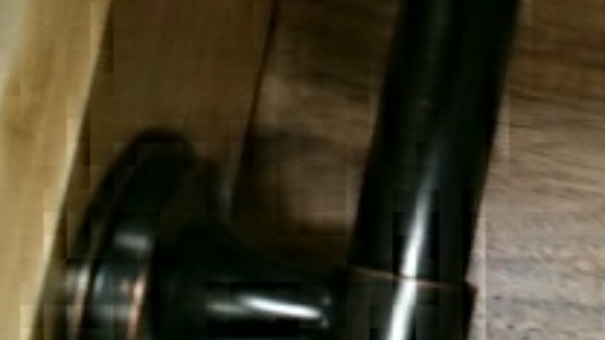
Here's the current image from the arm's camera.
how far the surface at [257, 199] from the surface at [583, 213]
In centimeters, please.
8.2
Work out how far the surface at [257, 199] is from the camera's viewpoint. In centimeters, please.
23.2
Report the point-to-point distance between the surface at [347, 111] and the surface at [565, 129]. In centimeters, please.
5.5
